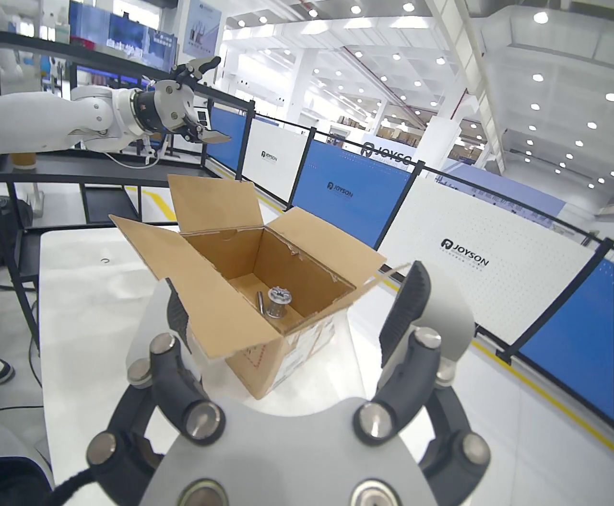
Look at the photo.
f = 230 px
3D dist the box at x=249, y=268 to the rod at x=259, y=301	12 cm.
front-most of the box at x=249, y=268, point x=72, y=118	Point x=72, y=118.
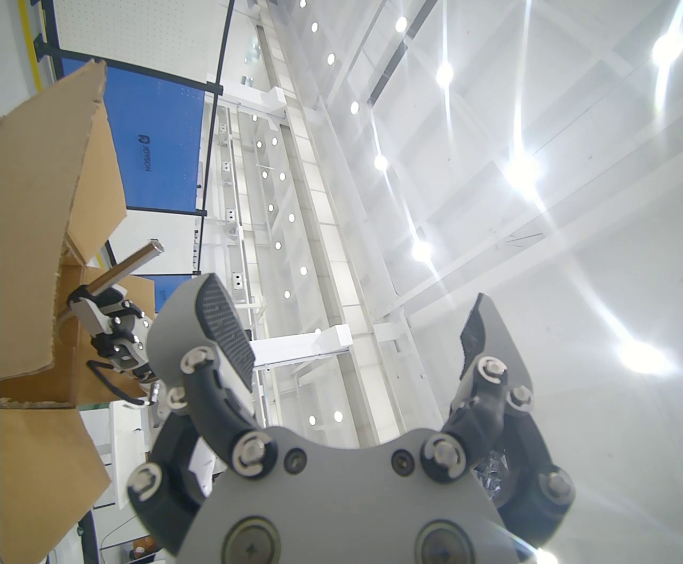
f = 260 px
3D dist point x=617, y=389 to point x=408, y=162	374 cm.
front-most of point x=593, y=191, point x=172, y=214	Point x=593, y=191.
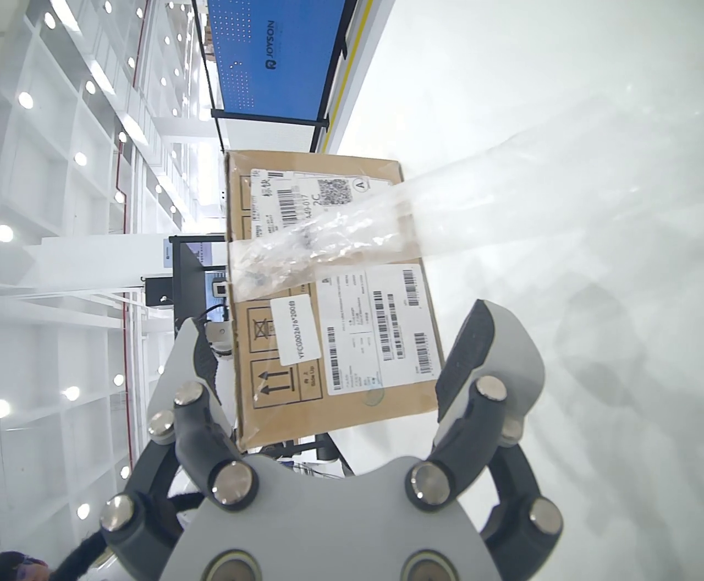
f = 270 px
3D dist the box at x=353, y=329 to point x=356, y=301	2 cm.
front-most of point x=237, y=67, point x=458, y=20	Point x=458, y=20.
